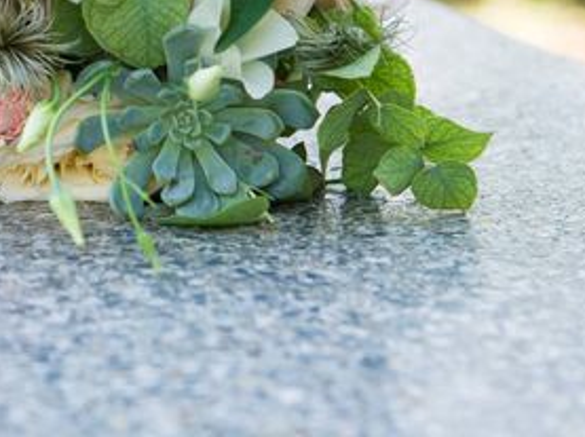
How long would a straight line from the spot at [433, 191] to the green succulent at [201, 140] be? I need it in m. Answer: 0.097
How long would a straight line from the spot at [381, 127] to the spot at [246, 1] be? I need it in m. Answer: 0.077
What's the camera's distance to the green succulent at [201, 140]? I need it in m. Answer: 0.906
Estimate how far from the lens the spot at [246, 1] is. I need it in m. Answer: 0.907
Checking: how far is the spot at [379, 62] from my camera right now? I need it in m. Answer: 0.936
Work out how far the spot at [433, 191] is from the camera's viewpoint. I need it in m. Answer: 0.924
